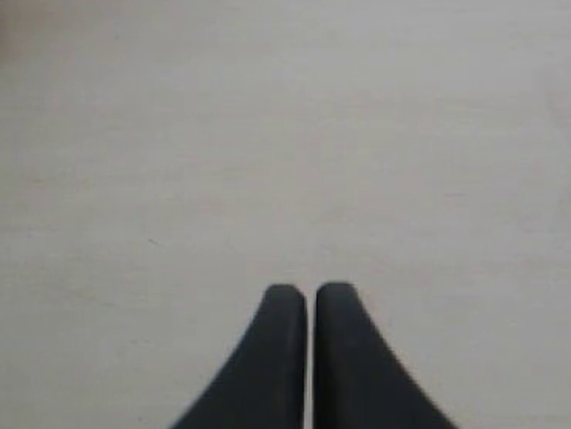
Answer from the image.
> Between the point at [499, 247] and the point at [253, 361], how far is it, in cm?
Straight line: 29.3 centimeters.
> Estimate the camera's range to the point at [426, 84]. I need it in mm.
It's 479 millimeters away.
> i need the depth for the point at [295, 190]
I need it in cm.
Its depth is about 41.2 centimeters.
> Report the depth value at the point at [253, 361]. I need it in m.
Roughly 0.093 meters from the viewpoint.
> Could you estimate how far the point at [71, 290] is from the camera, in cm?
37.3 centimeters.
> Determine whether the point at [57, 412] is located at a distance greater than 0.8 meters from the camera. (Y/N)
N
